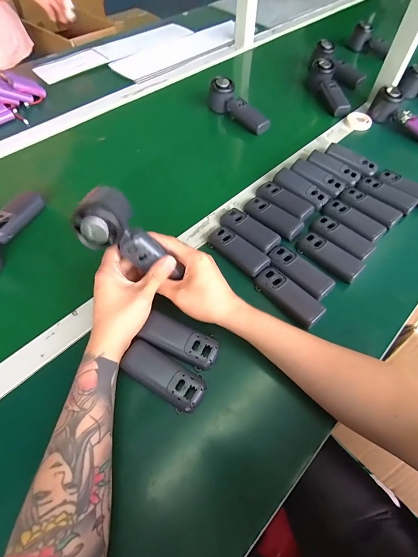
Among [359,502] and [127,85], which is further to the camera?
[127,85]

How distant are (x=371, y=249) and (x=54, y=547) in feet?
1.64

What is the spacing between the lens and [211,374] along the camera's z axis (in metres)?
0.68

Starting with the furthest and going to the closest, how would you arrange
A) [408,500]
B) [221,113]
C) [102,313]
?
[221,113] > [408,500] > [102,313]

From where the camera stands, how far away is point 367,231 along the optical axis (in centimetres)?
45.6

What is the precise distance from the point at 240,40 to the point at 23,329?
93.4cm

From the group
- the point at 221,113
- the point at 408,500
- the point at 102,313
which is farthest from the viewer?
the point at 221,113

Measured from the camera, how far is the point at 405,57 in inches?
23.23

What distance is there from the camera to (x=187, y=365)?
0.36 meters

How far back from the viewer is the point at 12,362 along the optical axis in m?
0.37

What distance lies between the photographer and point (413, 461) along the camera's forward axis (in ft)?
0.90

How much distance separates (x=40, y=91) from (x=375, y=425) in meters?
0.89

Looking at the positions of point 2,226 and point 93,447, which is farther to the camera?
point 2,226

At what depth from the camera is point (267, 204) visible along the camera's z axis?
48.6 centimetres

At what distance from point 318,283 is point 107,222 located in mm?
292

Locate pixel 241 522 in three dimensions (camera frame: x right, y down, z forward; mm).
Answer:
(69, 509, 587)

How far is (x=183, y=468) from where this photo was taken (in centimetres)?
62.0

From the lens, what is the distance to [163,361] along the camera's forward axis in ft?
1.17

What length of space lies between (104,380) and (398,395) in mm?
301

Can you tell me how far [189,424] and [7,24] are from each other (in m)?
1.11

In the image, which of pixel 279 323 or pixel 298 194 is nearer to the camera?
pixel 279 323

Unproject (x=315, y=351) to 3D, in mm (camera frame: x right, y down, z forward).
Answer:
(122, 83, 318)

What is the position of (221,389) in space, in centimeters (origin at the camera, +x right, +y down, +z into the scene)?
(3.2, 26.3, 67.5)
